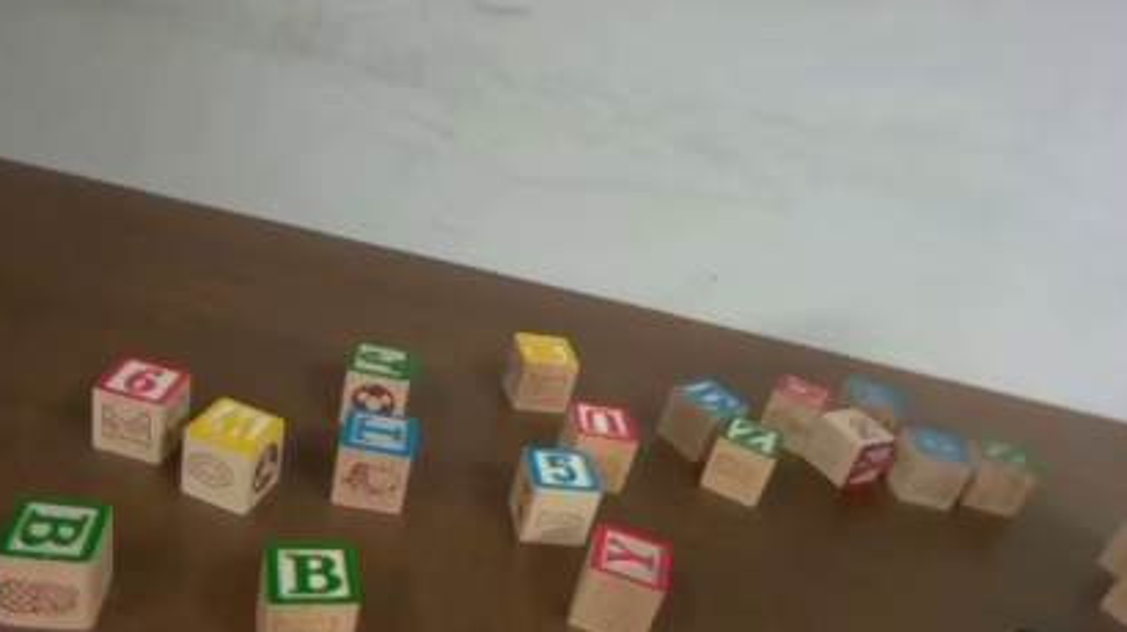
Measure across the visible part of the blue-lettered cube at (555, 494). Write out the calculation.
Physical size: about 4.1 cm
Opposite edges: (552, 543), (558, 448)
Apparent size = sqrt((558 - 552)^2 + (543 - 448)^2) = 95 px
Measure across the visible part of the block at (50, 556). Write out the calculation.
Physical size: about 4.1 cm
Opposite edges: (50, 501), (50, 627)
Apparent size = 627 - 501 = 126 px
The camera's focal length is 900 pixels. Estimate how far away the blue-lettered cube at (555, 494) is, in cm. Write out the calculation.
Distance = focal length * physical size / apparent size = 900 * 4.1 / 95 = 38.8 cm
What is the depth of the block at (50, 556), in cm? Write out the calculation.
Distance = focal length * physical size / apparent size = 900 * 4.1 / 126 = 29.3 cm
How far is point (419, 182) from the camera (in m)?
0.595
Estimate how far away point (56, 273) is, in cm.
49.0
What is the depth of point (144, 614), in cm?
30.4
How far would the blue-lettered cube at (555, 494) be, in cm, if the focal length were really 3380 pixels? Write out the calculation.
Distance = focal length * physical size / apparent size = 3380 * 4.1 / 95 = 145.9 cm
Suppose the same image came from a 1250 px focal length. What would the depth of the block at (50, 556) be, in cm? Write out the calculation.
Distance = focal length * physical size / apparent size = 1250 * 4.1 / 126 = 40.7 cm
